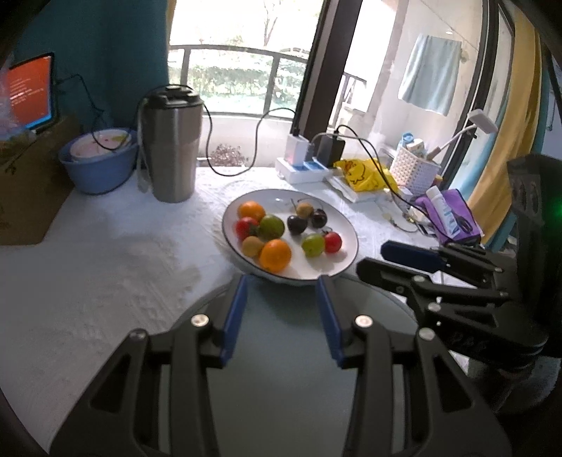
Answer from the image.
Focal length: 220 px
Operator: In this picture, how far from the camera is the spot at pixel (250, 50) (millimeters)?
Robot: 1348 millimetres
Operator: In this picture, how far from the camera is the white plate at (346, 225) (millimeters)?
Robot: 300 millimetres
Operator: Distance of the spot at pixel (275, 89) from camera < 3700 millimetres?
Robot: Yes
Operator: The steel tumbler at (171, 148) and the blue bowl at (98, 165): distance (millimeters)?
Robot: 127 millimetres
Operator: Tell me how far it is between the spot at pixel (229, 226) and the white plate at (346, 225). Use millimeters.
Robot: 163 millimetres
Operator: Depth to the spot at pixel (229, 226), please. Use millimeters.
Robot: 257 millimetres
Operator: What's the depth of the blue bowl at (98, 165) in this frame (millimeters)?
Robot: 226 millimetres
